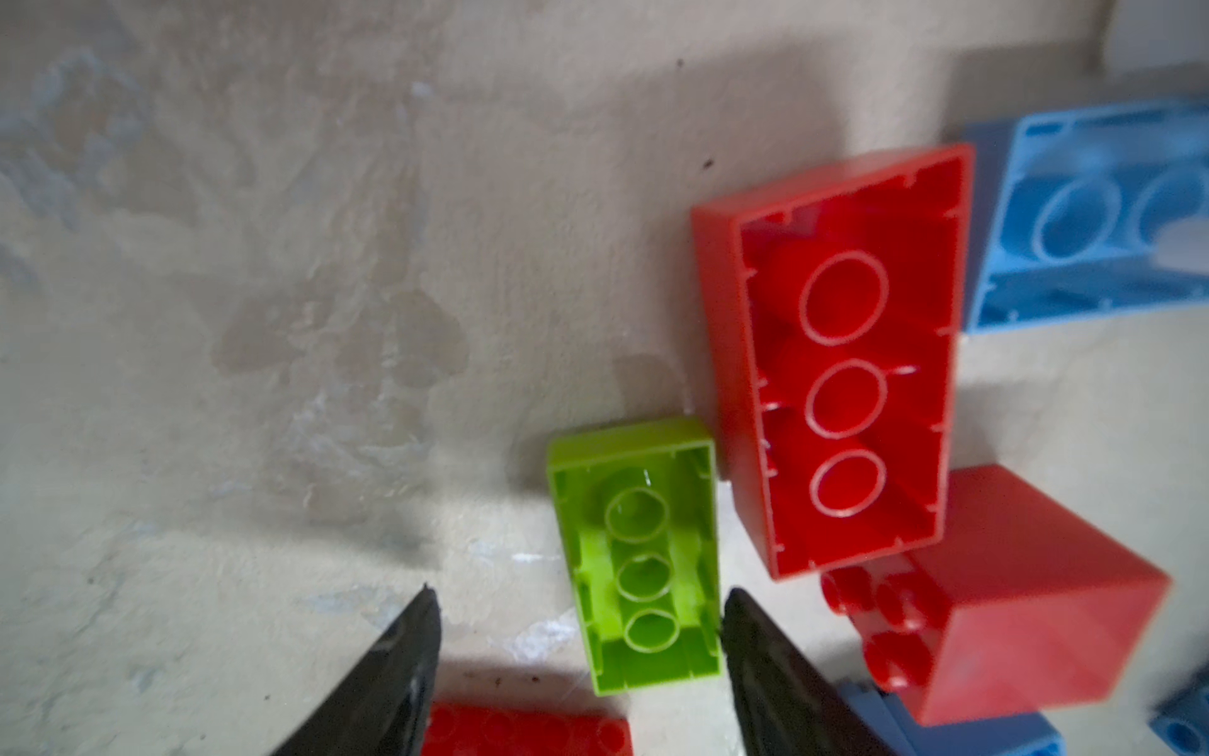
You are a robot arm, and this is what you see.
**is the lime green plastic brick thinner than 5.4 cm across
Reply YES or NO.**
YES

**The lime green plastic brick at <631, 476> to the red lego at <1001, 620>, how far? A rough figure will do.**
7 cm

